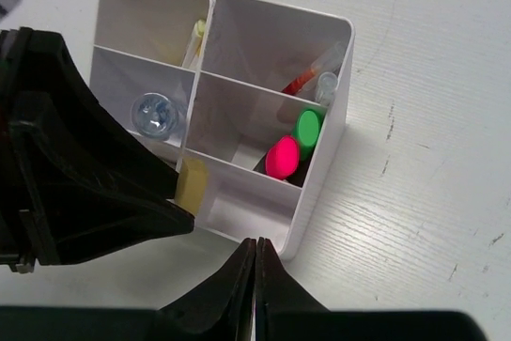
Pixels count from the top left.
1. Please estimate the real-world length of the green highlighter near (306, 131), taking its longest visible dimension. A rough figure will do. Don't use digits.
Three centimetres.
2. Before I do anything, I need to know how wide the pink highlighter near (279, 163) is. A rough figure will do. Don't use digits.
Three centimetres.
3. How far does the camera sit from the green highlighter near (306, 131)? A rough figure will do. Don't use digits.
Twenty-four centimetres.
